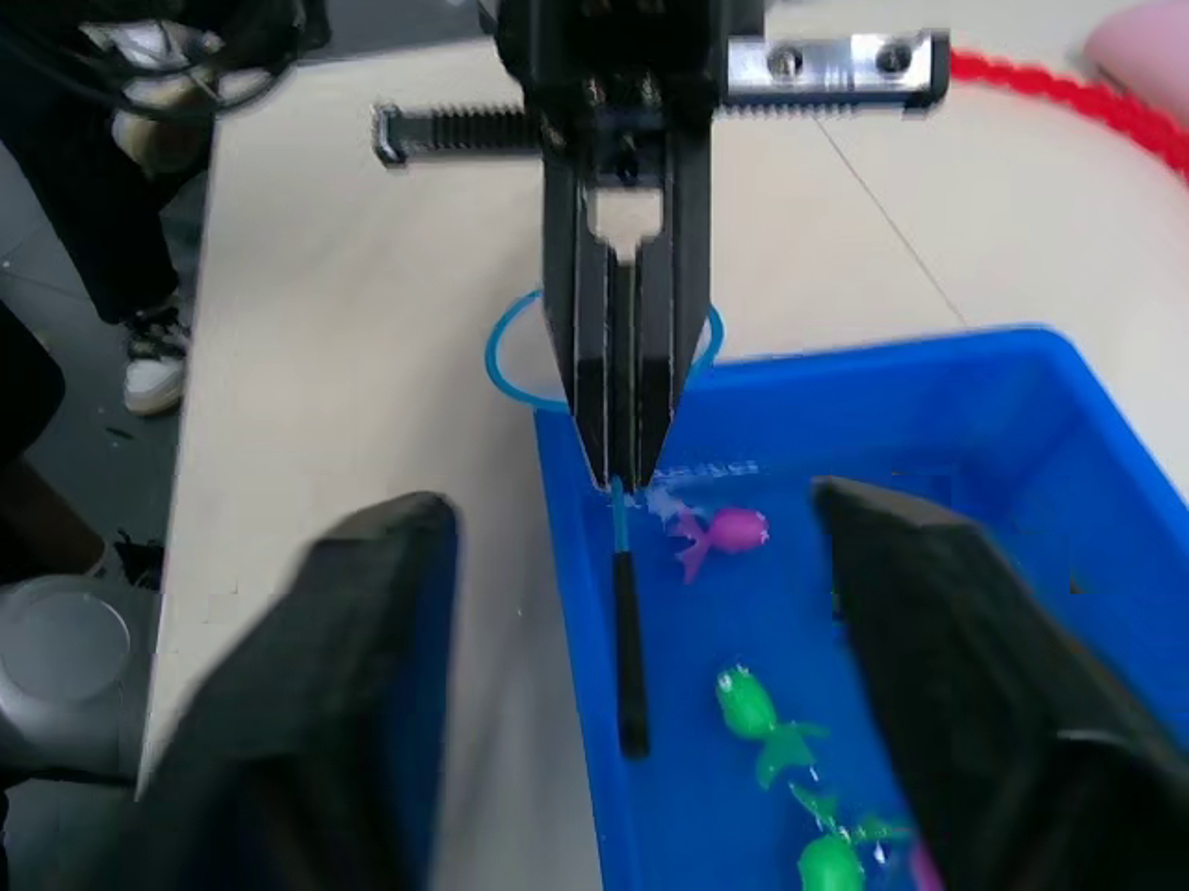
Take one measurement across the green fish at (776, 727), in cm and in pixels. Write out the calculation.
True span ~ 3.4 cm
Edge pixels: (743, 667), (798, 765)
Span in pixels = sqrt((798 - 743)**2 + (765 - 667)**2) = 112 px
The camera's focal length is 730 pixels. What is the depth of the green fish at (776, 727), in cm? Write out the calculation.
Distance = focal length * true span / span in pixels = 730 * 3.4 / 112 = 22.2 cm
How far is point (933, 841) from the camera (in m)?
0.070
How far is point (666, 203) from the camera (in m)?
0.147
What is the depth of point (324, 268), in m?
0.392
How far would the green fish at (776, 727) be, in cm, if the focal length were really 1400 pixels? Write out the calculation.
Distance = focal length * true span / span in pixels = 1400 * 3.4 / 112 = 42.5 cm
